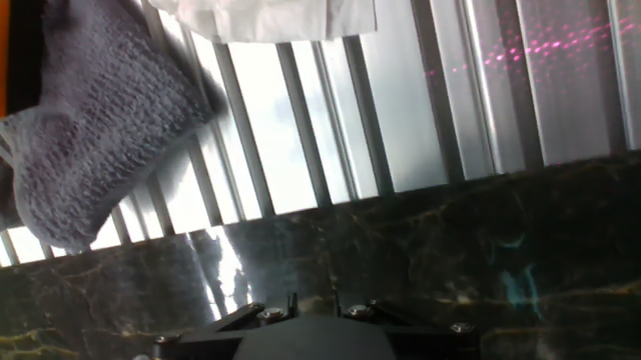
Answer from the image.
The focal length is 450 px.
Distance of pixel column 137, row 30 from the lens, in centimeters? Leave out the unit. 27.0
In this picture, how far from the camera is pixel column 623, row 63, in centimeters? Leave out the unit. 21.6
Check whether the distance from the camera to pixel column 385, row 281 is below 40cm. yes
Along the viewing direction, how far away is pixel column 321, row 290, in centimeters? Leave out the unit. 29.4
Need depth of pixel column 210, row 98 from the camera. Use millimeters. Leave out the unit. 286
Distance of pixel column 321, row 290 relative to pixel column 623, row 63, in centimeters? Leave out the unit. 20.8
